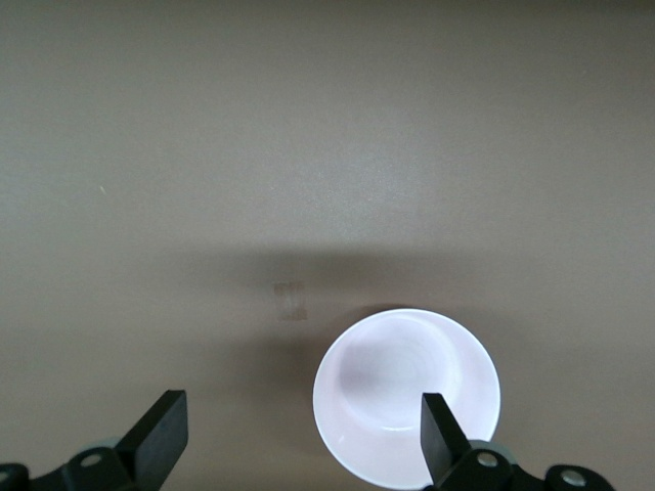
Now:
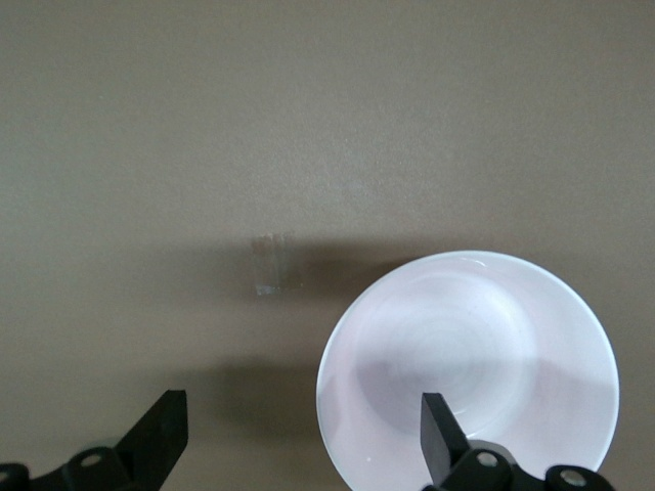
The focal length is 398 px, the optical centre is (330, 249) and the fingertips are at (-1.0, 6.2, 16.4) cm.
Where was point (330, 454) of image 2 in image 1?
[319, 430]
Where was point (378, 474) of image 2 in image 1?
[348, 448]
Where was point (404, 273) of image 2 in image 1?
[377, 315]
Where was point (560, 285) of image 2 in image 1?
[477, 344]
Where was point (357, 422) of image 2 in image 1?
[338, 412]
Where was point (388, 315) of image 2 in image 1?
[365, 341]
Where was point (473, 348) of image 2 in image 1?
[419, 367]
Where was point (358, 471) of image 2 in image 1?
[336, 444]
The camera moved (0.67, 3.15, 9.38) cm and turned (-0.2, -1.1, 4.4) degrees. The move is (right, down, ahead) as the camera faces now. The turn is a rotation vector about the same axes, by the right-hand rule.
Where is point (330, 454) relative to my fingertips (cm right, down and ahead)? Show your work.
In image 1: (319, 430)
Lens distortion: small
Corrected for the turn = (319, 430) rotated by (0.2, 1.1, -4.4) degrees = (340, 428)
Shift in y = 428 − 454 = -26 px
Pixels from centre = 428 − 249 = 179 px
Depth = (focal length × move down − pixels from centre × move ahead) ÷ shift = (398 × 3.15 − 179 × 9.38) ÷ (-26) = (1253.7 − 1679.02) ÷ (-26) = -425.32 ÷ (-26) = 16.4 cm
Right of the camera = (x − centre x) × depth ÷ focal length = (330 − 330) × 16.4 ÷ 398 = 0.0 cm
Down from the camera = (y − centre y) × depth ÷ focal length = (454 − 249) × 16.4 ÷ 398 = 8.4 cm
From the fingertips = (right, down, depth) − fingertips = (0.0, 8.4, 16.4) − (-1.0, 6.2, 16.4) = (1.0, 2.2, 0.0) cm
Between the fingers? no
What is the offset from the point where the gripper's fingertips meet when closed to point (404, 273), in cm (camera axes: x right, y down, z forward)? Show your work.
In image 1: (377, 315)
Lens distortion: small
Corrected for the turn = (377, 315) rotated by (0.2, 1.1, -4.4) degrees = (390, 310)
Shift in y = 310 − 273 = 37 px
Pixels from centre = 310 − 249 = 61 px
Depth = (focal length × move down − pixels from centre × move ahead) ÷ shift = (398 × 3.15 − 61 × 9.38) ÷ 37 = (1253.7 − 572.18) ÷ 37 = 681.52 ÷ 37 = 18.4 cm
Right of the camera = (x − centre x) × depth ÷ focal length = (404 − 330) × 18.4 ÷ 398 = 3.4 cm
Down from the camera = (y − centre y) × depth ÷ focal length = (273 − 249) × 18.4 ÷ 398 = 1.1 cm
From the fingertips = (right, down, depth) − fingertips = (3.4, 1.1, 18.4) − (-1.0, 6.2, 16.4) = (4.4, -5.1, 2.0) cm
Between the fingers? no
